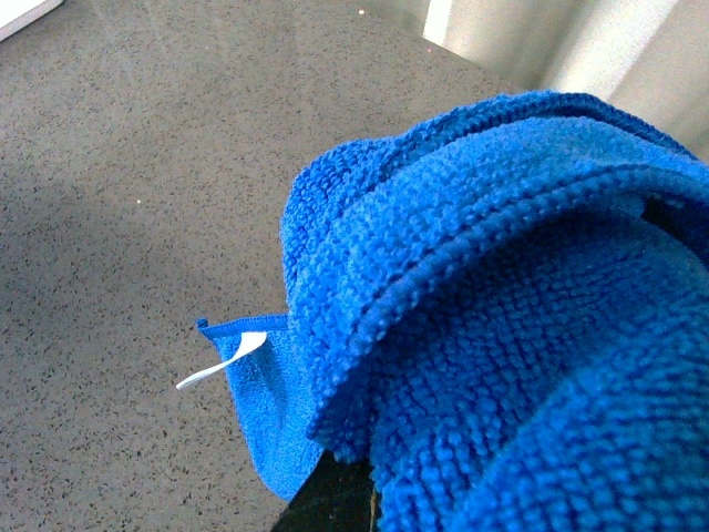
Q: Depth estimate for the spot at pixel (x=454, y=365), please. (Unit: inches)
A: 2.5 inches, roughly.
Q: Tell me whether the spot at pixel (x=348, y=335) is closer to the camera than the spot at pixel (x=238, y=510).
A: Yes.
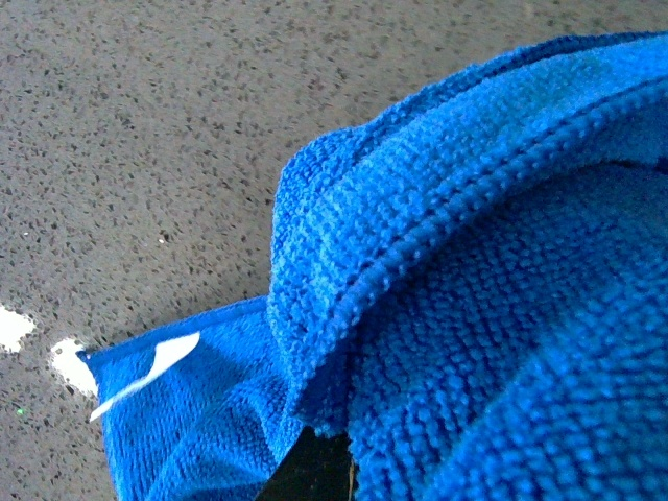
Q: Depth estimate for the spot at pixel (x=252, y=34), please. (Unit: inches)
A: 6.2 inches, roughly.
